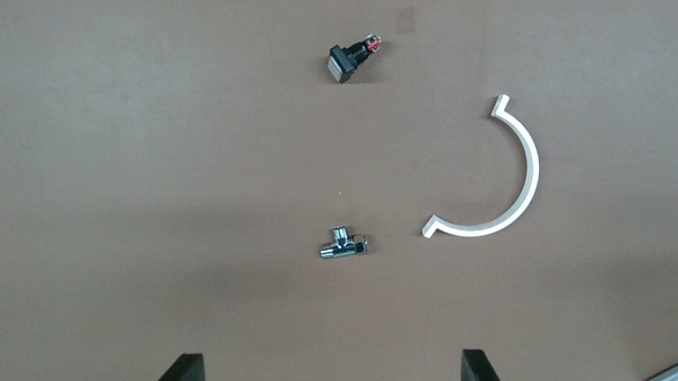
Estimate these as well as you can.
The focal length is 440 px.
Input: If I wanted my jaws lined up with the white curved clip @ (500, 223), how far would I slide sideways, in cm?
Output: Right: 17.7cm
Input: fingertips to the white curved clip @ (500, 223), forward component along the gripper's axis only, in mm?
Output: 368mm
